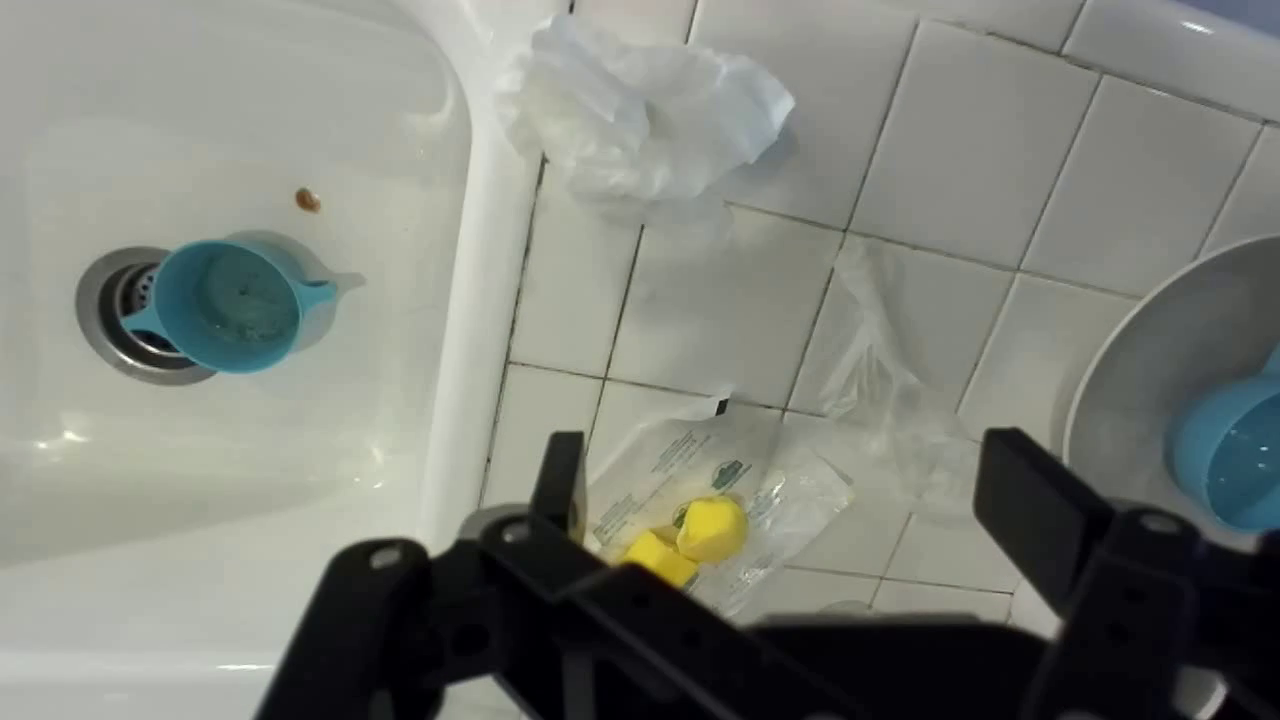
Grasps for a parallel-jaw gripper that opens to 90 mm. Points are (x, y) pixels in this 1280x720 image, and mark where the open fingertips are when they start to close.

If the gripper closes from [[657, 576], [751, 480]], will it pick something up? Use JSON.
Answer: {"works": true}

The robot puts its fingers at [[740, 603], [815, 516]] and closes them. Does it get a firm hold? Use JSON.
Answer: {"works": false, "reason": "finger_hits_object"}

